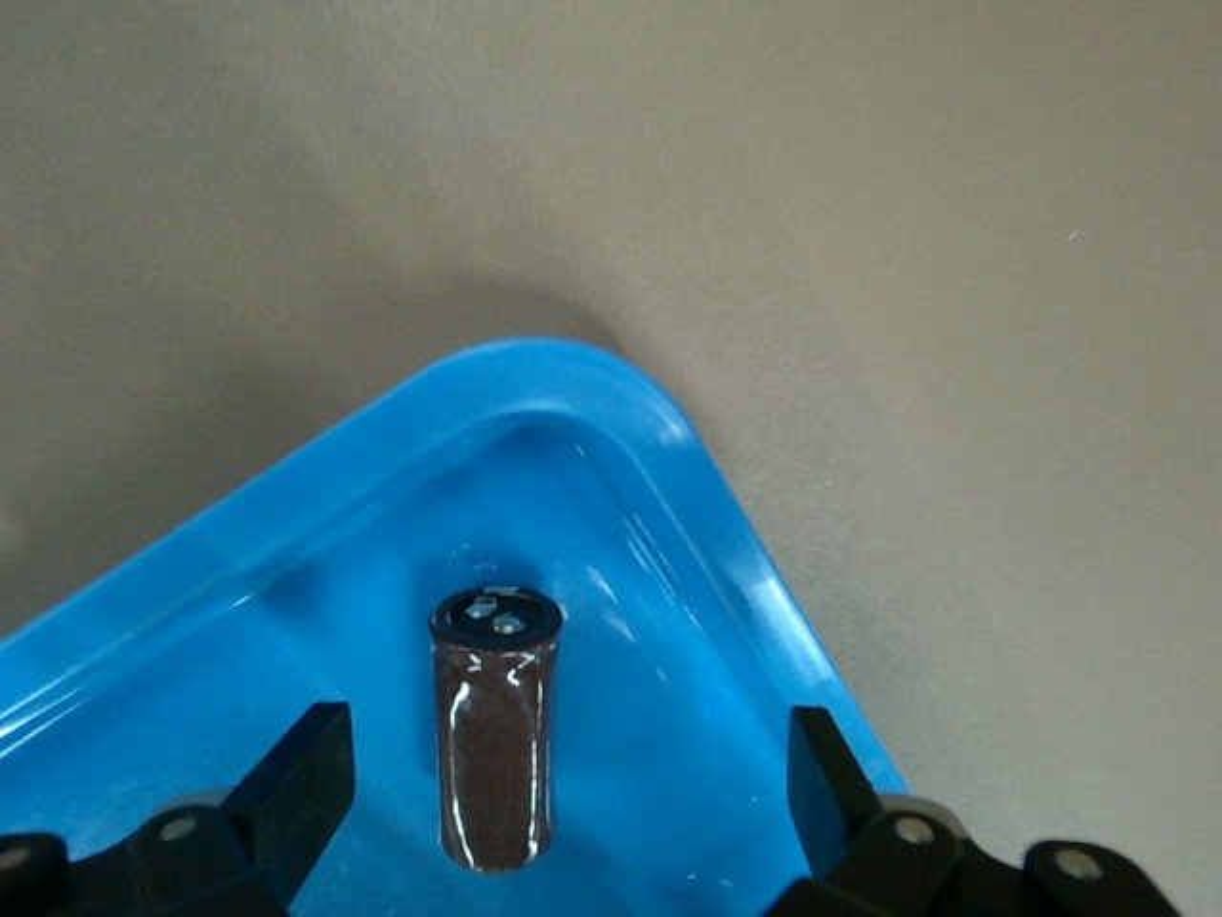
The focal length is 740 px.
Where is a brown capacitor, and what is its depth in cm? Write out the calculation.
Location: (493, 726)
Edges: (496, 585), (496, 872)
Apparent size = 872 − 585 = 287 px
Physical size ≈ 6.8 cm
Distance = focal length × physical size ÷ apparent size = 740 × 6.8 ÷ 287 = 17.5 cm
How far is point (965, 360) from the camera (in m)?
0.178
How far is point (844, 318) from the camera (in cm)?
17.1
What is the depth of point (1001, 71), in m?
0.158
